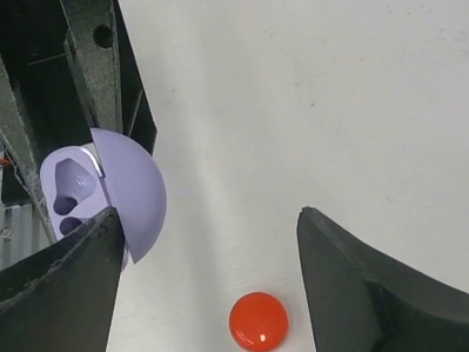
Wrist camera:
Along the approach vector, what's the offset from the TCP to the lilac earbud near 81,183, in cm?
Around 1.4 cm.
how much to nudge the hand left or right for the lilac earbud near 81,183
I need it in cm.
4.5 cm to the left.
